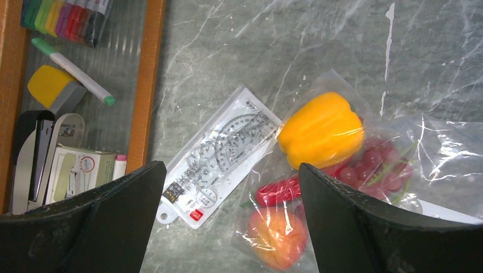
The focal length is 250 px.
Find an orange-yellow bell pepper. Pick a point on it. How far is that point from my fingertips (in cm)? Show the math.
Where the fingertips would meet: pixel (230, 166), depth ≈ 14.9 cm
Orange-yellow bell pepper: pixel (320, 136), depth ≈ 23.7 cm
Ahead = object depth − fingertip depth = 23.7 − 14.9 = 8.8 cm
Right of the fingertips ≈ 8.3 cm
Down from the fingertips ≈ -1.9 cm
Distance = √(ahead² + right² + down²) = √(8.8² + 8.3² + (-1.9)²) = 12.2 cm
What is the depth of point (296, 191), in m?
0.279
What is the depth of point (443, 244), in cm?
4.7
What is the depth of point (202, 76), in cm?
31.3
